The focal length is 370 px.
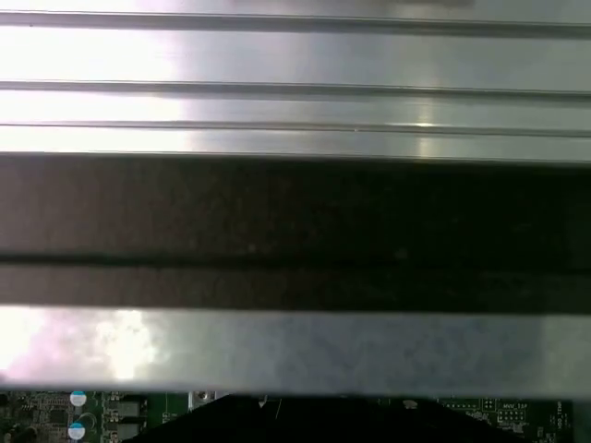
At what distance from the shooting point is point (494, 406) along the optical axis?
17.5 cm

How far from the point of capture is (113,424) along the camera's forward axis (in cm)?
17.2

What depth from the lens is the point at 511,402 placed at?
17.5cm

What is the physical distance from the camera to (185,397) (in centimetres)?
17.3

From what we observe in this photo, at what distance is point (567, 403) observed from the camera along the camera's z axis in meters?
0.17

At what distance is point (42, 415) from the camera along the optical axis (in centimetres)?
17.4
